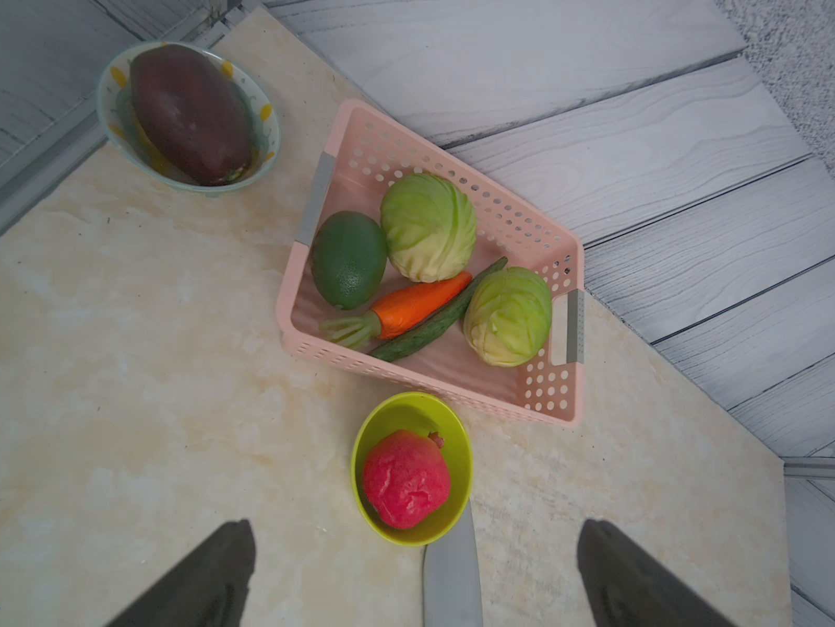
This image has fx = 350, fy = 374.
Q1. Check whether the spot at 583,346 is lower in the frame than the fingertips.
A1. no

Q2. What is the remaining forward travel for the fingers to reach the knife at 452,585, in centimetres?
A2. 12 cm

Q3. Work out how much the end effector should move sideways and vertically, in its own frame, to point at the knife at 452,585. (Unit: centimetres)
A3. 4 cm to the right, 26 cm down

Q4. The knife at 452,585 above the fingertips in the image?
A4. no

